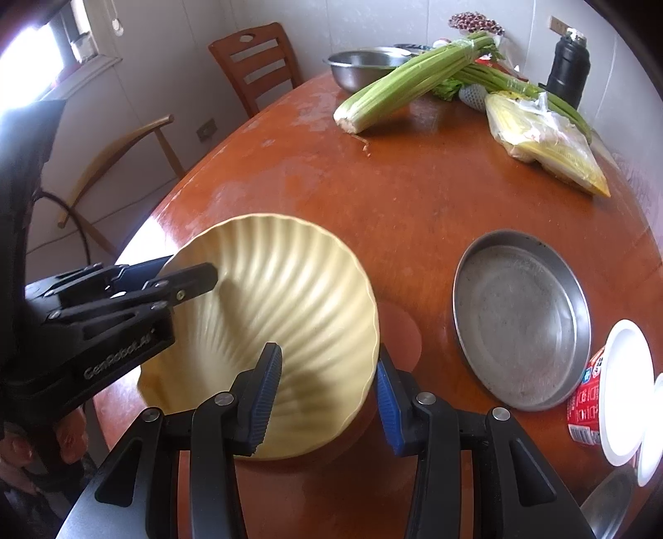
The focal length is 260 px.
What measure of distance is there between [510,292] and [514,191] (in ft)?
0.45

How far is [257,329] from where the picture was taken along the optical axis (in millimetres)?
145

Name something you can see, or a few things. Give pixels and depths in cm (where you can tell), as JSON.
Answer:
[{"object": "red printed cup", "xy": [586, 402]}, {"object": "shallow steel pan", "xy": [522, 319], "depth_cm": 15.1}]

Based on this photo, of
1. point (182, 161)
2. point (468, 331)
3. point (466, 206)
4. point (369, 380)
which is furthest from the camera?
point (182, 161)

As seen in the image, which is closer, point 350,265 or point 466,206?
point 350,265

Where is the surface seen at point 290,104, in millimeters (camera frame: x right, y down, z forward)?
(-60, -298, 346)

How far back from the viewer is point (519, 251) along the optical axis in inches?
6.69

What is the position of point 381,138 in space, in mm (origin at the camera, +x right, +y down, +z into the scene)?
(66, -174, 268)

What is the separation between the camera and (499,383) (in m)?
0.13

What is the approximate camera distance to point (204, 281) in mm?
146

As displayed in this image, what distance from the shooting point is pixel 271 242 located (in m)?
0.15

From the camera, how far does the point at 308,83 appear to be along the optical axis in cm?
40.1

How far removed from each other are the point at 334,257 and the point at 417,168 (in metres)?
0.17

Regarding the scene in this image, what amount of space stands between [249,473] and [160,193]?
3.322ft

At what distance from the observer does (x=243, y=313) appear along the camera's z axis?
150 millimetres

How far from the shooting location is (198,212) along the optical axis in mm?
237

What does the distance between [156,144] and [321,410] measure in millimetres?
1008

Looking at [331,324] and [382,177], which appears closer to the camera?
[331,324]
